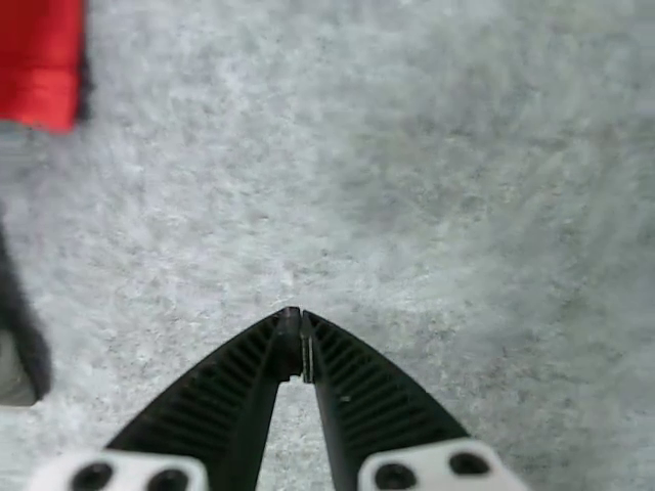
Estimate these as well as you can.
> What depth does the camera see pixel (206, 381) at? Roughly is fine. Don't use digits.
ten centimetres
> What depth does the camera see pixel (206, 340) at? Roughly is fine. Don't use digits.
seventeen centimetres
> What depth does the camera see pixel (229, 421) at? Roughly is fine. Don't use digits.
nine centimetres
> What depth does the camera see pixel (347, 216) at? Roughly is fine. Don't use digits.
fifteen centimetres
